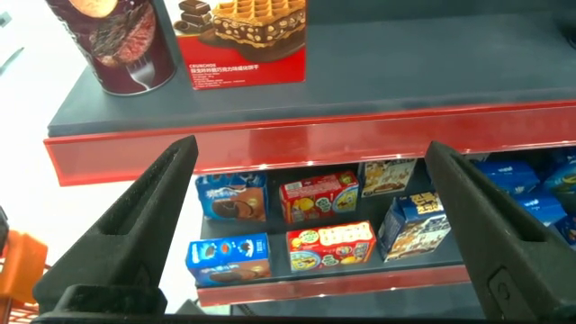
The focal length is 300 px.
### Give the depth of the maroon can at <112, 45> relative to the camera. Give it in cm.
Approx. 19.3 centimeters.

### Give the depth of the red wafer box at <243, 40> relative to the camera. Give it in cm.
Approx. 19.5 centimeters.

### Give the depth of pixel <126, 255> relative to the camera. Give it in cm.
Approx. 7.3 centimeters.

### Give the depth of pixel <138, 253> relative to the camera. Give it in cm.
Approx. 7.8 centimeters.

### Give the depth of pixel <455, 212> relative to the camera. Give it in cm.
Approx. 10.3 centimeters.

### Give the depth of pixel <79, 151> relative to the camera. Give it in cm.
Approx. 19.7 centimeters.

